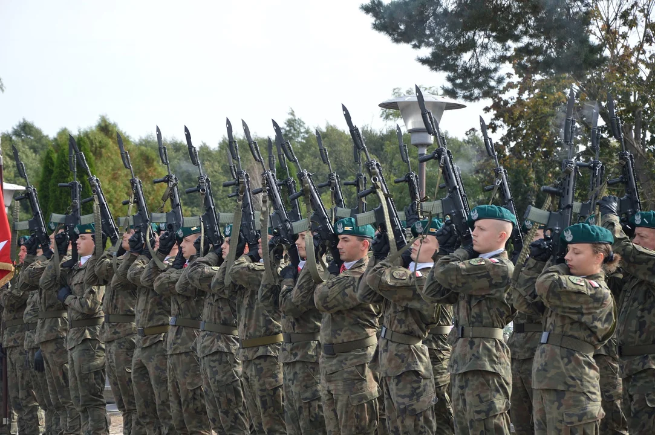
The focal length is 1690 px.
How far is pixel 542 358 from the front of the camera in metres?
10.4

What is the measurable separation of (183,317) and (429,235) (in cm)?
473

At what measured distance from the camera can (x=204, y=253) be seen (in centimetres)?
1712

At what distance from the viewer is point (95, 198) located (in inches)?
768

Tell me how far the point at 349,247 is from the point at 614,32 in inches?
547

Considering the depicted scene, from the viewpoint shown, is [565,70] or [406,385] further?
[565,70]

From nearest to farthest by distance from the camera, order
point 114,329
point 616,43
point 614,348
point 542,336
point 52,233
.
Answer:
point 542,336 < point 614,348 < point 114,329 < point 52,233 < point 616,43

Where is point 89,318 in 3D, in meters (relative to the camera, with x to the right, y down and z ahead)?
(-2.63, 1.12, 18.67)

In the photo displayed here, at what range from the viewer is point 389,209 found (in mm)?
13234

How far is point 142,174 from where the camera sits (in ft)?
164

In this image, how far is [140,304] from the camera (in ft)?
57.2

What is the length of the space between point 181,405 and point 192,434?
36 centimetres

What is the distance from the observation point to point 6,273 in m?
20.2

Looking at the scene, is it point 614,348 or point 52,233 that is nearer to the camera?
point 614,348

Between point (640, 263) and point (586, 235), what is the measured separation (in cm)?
149

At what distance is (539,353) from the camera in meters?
10.5

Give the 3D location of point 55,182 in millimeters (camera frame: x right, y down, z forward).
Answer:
(-5825, -746, 36187)

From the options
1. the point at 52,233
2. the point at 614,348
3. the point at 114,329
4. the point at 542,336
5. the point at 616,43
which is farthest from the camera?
the point at 616,43

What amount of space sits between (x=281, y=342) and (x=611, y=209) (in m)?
3.72

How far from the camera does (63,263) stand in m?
19.6

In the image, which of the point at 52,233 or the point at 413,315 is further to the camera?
the point at 52,233

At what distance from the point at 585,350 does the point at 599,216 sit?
264 cm

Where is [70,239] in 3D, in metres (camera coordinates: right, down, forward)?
(-3.09, 0.27, 20.31)
